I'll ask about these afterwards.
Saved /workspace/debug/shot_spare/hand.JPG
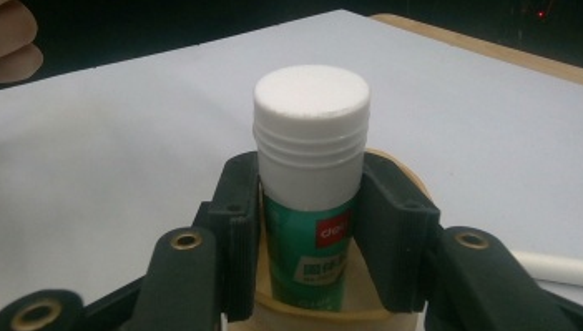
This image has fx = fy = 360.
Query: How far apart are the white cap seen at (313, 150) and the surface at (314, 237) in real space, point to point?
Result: Around 24 mm.
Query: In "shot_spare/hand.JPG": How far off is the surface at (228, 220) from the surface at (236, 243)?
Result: Around 5 mm.
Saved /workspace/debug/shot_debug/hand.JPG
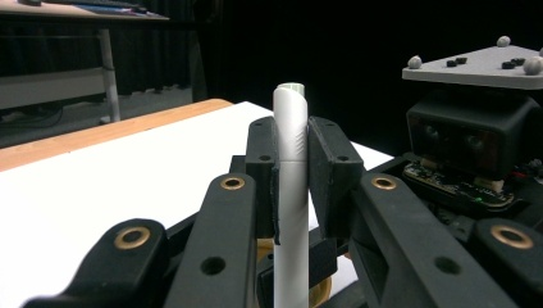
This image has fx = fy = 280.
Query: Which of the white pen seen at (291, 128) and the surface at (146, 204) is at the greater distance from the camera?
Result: The surface at (146, 204).
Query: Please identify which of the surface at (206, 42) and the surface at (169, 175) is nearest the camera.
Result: The surface at (169, 175).
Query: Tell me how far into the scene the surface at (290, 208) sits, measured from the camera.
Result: Around 94 mm.
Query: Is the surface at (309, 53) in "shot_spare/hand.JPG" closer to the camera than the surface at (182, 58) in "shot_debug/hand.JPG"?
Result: Yes.
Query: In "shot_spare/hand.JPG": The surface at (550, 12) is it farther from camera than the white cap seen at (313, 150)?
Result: Yes.
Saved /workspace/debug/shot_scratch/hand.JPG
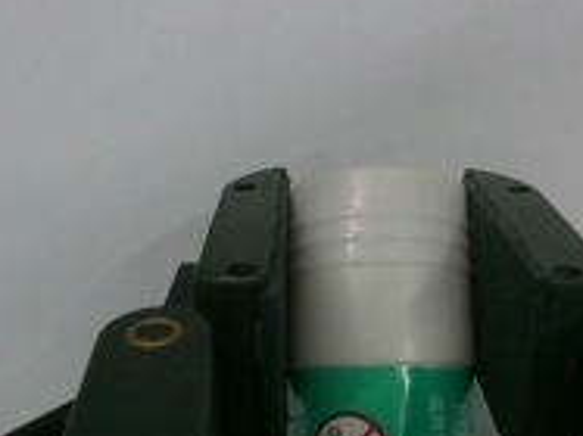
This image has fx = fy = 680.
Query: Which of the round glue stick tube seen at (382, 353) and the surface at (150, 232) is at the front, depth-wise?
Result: The round glue stick tube seen at (382, 353).
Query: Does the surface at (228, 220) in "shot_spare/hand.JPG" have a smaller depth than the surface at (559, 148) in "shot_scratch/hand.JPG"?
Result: Yes.
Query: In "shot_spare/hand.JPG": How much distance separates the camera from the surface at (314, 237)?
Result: Around 87 mm.
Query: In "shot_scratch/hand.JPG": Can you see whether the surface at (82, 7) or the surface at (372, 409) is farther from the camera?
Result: The surface at (82, 7).
